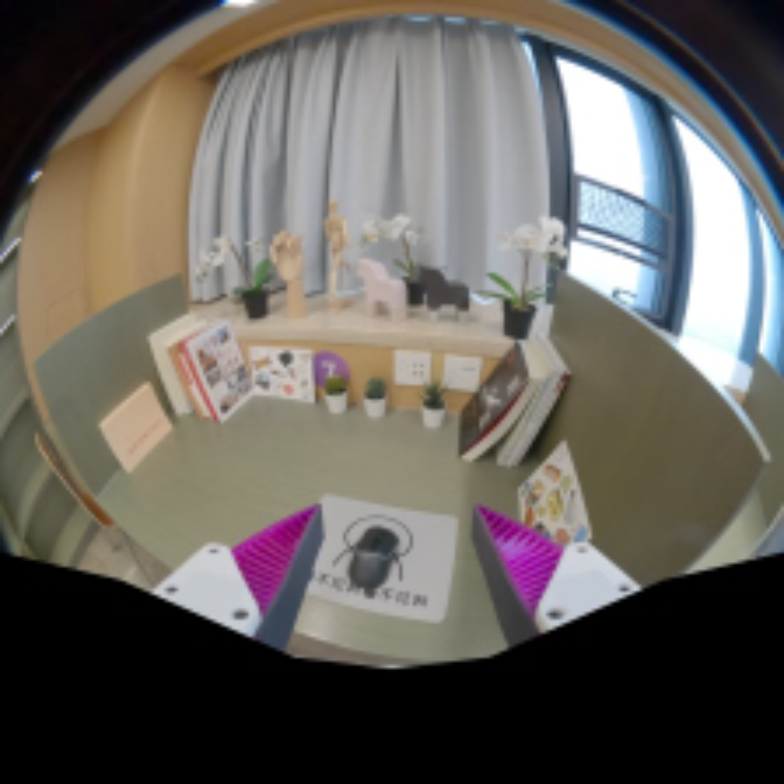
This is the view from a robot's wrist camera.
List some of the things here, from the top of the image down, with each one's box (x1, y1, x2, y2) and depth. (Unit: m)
wooden mannequin figure: [326, 200, 350, 308], 0.765 m
white orchid plant: [360, 214, 420, 284], 0.724 m
white orchid plant: [480, 217, 567, 312], 0.456 m
wooden mannequin figure: [270, 231, 308, 318], 0.710 m
white orchid plant: [196, 234, 273, 298], 0.787 m
pink animal figurine: [357, 259, 406, 322], 0.734 m
black animal figurine: [420, 266, 469, 318], 0.708 m
book: [147, 315, 203, 416], 0.701 m
book: [178, 318, 252, 424], 0.711 m
book: [497, 336, 570, 469], 0.570 m
book: [458, 343, 528, 462], 0.591 m
book: [248, 346, 315, 402], 0.811 m
small potted plant: [326, 374, 346, 413], 0.757 m
small potted plant: [364, 378, 385, 420], 0.732 m
small potted plant: [420, 382, 448, 427], 0.697 m
book: [518, 441, 592, 546], 0.425 m
white mouse pad: [308, 497, 458, 623], 0.404 m
black computer mouse: [346, 525, 399, 595], 0.385 m

